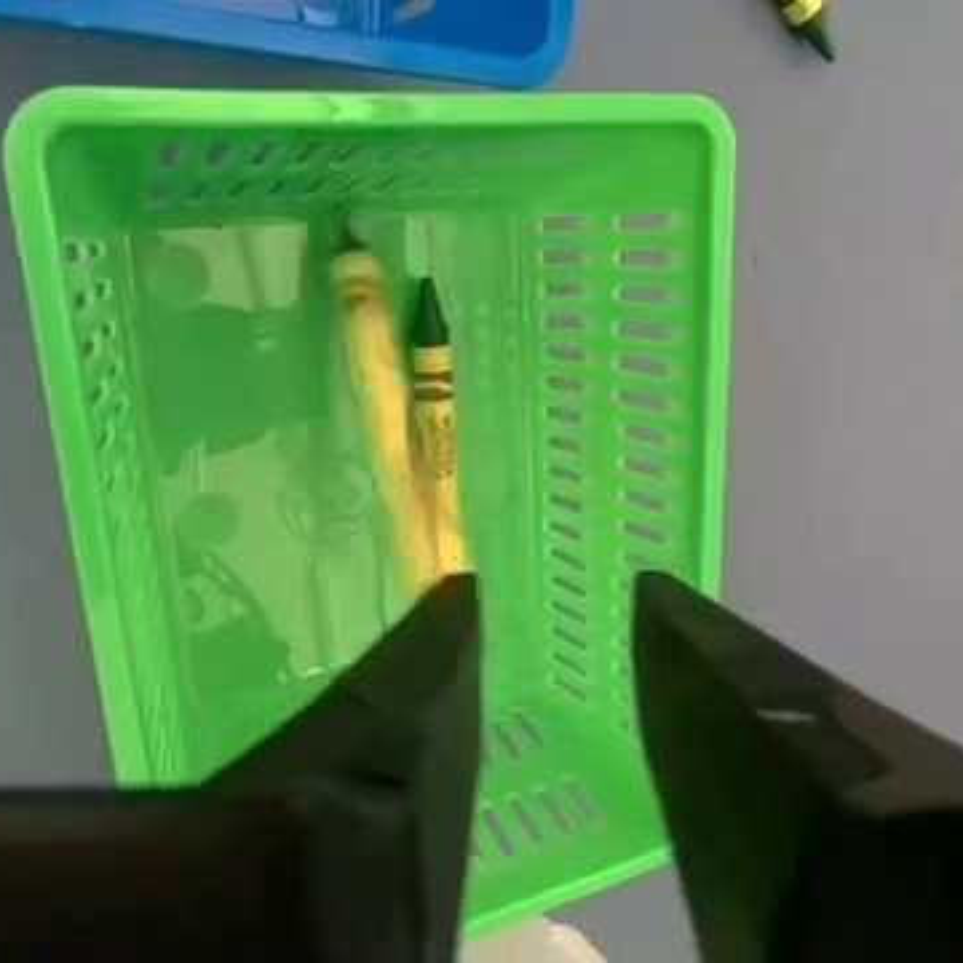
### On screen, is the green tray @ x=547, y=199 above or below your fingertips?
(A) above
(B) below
(A)

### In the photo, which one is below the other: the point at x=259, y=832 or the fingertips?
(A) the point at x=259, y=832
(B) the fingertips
(A)

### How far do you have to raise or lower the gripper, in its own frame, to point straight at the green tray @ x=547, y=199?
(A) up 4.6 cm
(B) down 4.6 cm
(A)

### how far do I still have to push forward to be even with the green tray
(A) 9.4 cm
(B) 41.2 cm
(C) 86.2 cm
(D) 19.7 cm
(A)

